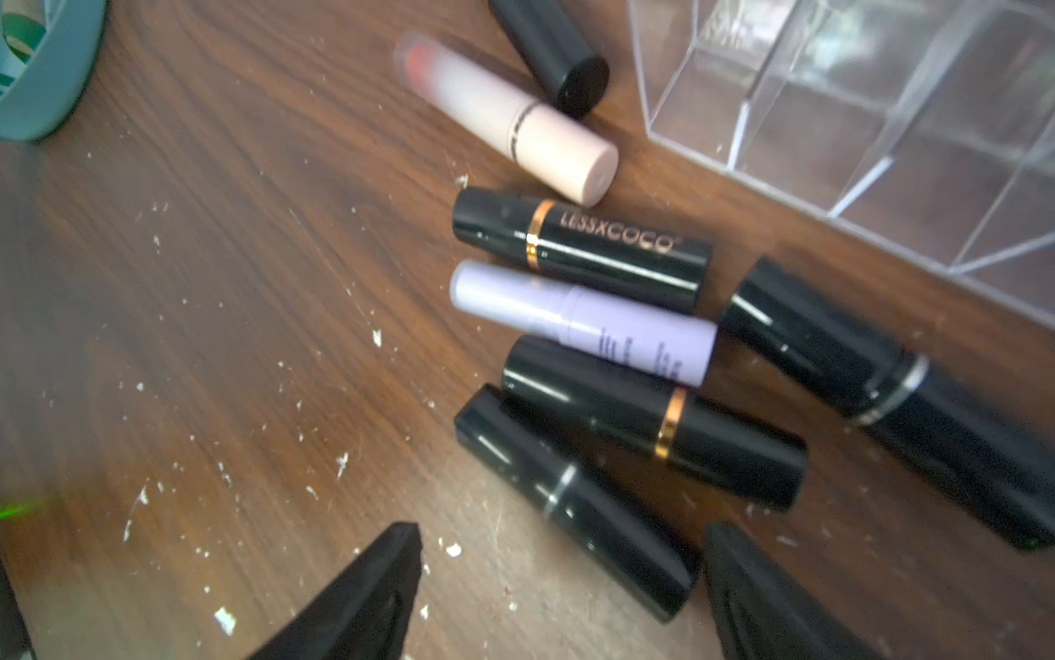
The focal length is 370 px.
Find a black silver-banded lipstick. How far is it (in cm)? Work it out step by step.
Location: (570, 496)
Edge pixels: (558, 523), (602, 474)
Span in the image = sqrt((602 - 558)**2 + (523 - 474)**2) = 66 px
Physical span ~ 1.8 cm
Distance from the camera = focal length * physical span / span in the image = 370 * 1.8 / 66 = 10.1 cm
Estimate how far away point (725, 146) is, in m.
0.113
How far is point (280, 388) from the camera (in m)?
0.166
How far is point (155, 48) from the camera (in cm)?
22.6
